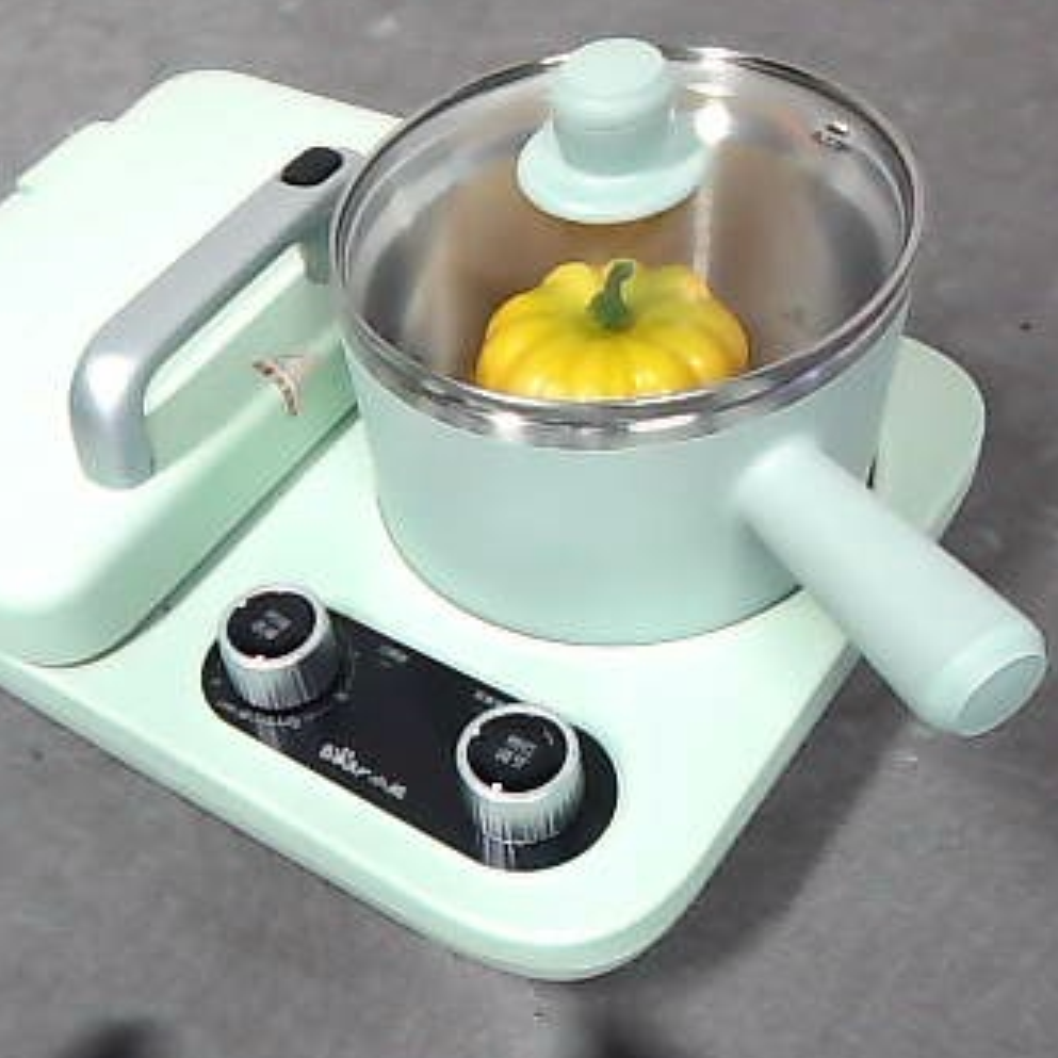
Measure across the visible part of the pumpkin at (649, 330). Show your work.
Real span ≈ 7.5 cm
Edge pixels: (487, 330), (746, 330)
Span in pixels = 746 − 487 = 259 px
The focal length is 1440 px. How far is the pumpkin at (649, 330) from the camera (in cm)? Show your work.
Depth = focal length × real span ÷ span in pixels = 1440 × 7.5 ÷ 259 = 41.7 cm
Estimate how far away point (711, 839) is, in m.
0.376
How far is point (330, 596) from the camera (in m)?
0.445
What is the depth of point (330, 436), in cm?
47.8
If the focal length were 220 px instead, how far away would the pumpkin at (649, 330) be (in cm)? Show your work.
Depth = focal length × real span ÷ span in pixels = 220 × 7.5 ÷ 259 = 6.4 cm
